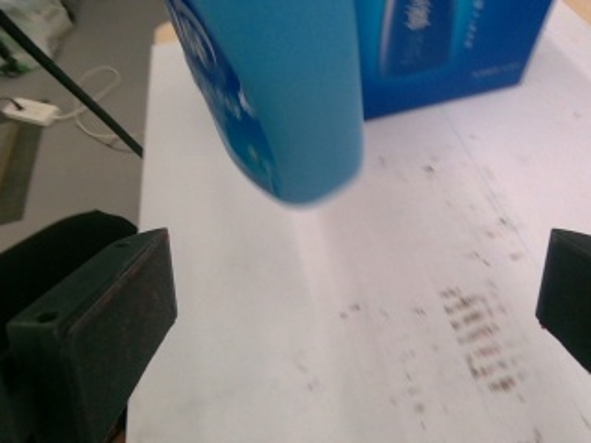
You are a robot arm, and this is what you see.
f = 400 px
From the camera, how far is the white sheet @ x=370, y=305? ~28.6 centimetres
the point at x=385, y=146 vs the point at x=178, y=50, which is further away The point at x=178, y=50
In this image, which is closer: the blue box @ x=453, y=47 or the point at x=340, y=401? The point at x=340, y=401
